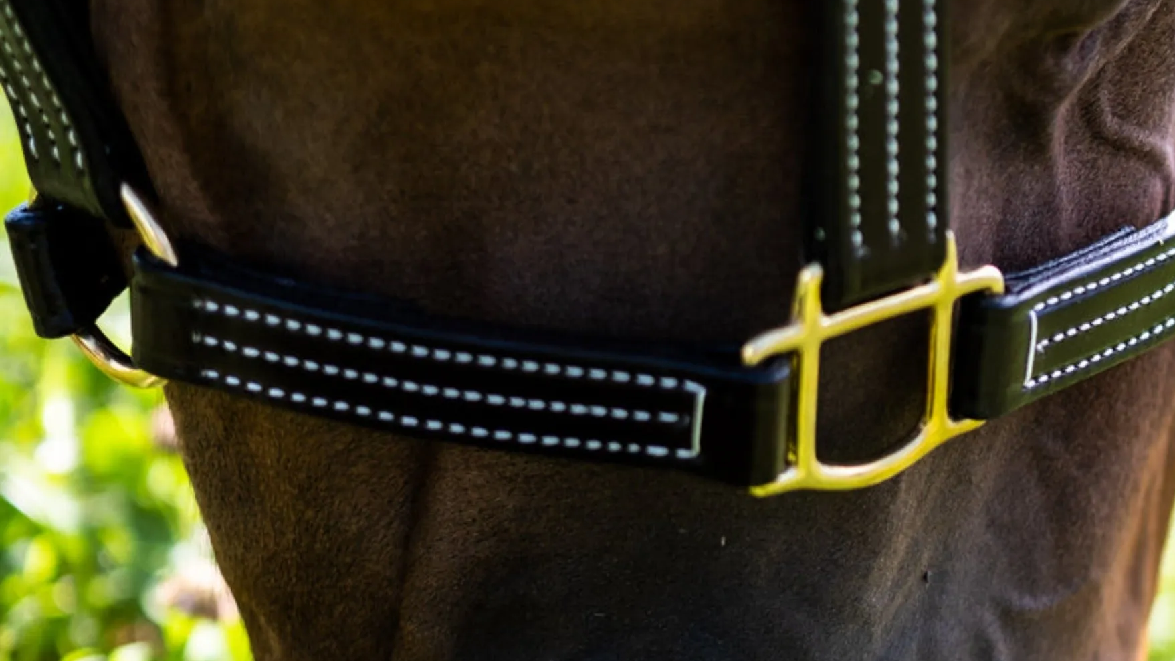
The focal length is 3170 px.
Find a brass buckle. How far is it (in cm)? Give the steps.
Location: (855, 322)
Endpoints: (758, 497), (955, 246)
Size in the image = √((955 − 758)² + (497 − 246)²) = 319 px
Actual size ≈ 6.0 cm
Distance = focal length × actual size / size in the image = 3170 × 6.0 / 319 = 59.6 cm
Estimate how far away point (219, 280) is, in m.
0.598
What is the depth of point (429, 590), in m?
0.621
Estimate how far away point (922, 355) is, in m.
0.615
